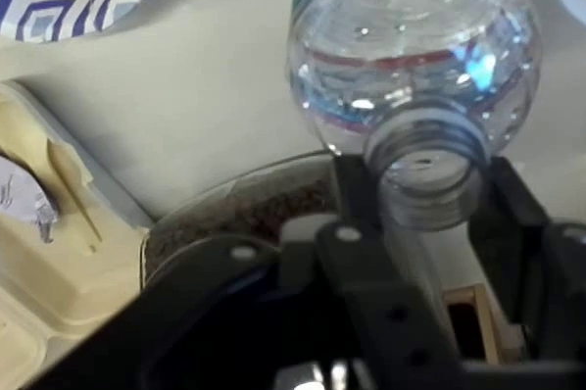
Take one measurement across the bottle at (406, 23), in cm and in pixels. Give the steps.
True size ~ 6.1 cm
Opposite edges: (292, 12), (538, 36)
Apparent size = sqrt((538 - 292)**2 + (36 - 12)**2) = 247 px
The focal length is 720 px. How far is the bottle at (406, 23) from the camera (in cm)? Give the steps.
Depth = focal length * true size / apparent size = 720 * 6.1 / 247 = 17.8 cm
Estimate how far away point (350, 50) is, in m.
0.175
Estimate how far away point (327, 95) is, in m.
0.179
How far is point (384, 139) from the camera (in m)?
0.163
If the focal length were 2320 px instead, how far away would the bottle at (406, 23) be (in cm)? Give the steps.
Depth = focal length * true size / apparent size = 2320 * 6.1 / 247 = 57.3 cm
